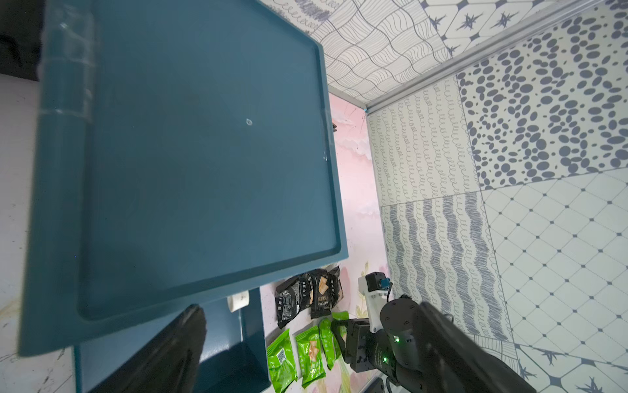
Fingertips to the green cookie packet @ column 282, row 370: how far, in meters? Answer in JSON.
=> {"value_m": 0.350}
